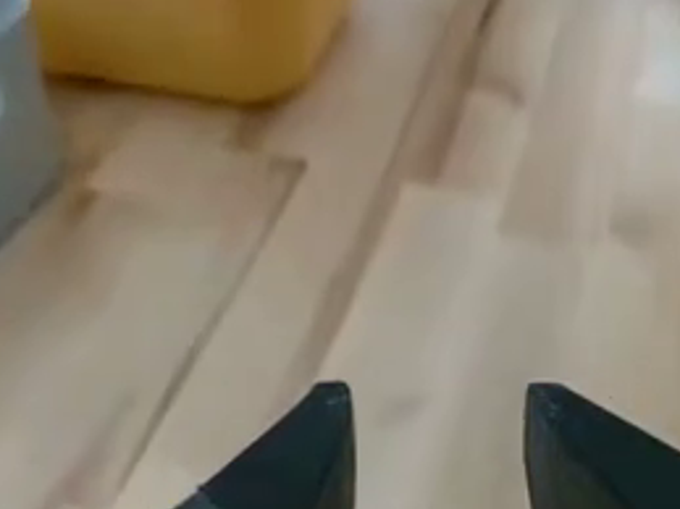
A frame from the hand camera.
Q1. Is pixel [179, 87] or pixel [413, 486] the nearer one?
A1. Pixel [413, 486].

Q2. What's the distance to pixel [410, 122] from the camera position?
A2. 39.5 cm.

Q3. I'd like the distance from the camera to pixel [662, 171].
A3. 36.4 cm.

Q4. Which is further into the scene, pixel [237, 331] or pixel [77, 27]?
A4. Pixel [77, 27].

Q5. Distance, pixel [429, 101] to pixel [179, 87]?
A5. 11.8 cm.

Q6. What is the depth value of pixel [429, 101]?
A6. 40.7 cm.

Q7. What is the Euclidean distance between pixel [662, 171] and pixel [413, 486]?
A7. 18.9 cm.

